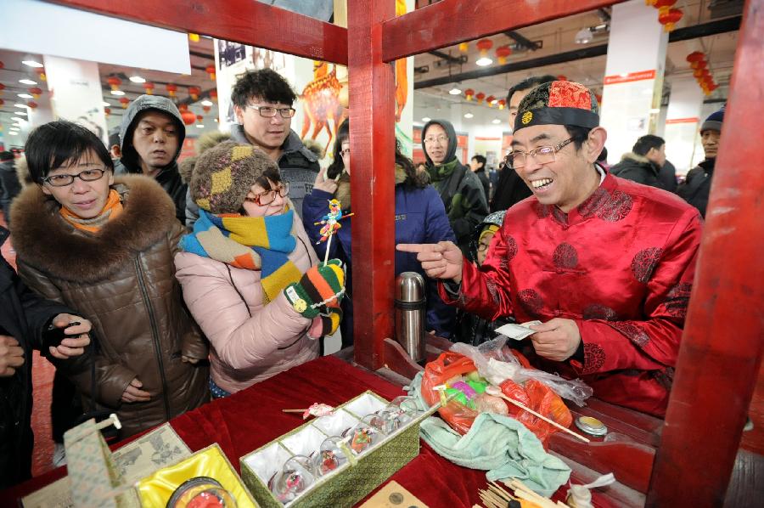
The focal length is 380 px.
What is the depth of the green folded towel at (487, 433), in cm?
92.7
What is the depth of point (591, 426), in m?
1.025
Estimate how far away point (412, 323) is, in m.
1.419
